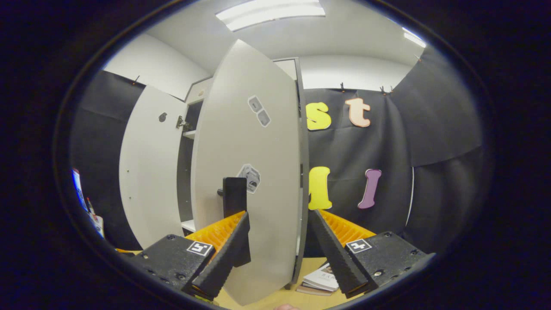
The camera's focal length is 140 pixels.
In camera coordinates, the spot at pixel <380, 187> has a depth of 0.661m.
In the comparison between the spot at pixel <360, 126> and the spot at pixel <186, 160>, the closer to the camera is the spot at pixel <186, 160>.
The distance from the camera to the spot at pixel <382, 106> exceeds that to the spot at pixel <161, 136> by 0.335m.
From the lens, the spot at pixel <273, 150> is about 0.273m away.
